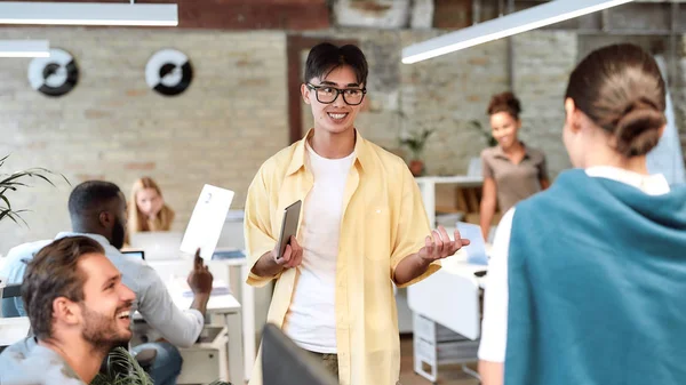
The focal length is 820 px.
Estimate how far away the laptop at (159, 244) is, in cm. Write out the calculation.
Edge pixels: (130, 246), (180, 244)
True size ≈ 28.7 cm
Size in pixels = √((180 − 130)² + (246 − 244)²) = 50 px
Distance = focal length × true size / size in pixels = 820 × 28.7 / 50 = 470.7 cm
